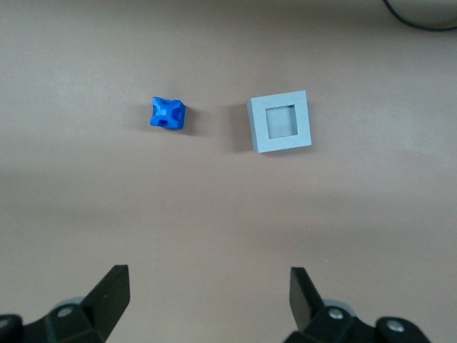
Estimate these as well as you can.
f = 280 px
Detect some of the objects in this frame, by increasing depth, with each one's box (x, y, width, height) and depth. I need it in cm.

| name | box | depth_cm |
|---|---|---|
| small blue plastic block | [150, 97, 36, 32] | 42.6 |
| small blue plastic block | [248, 91, 63, 62] | 45.7 |

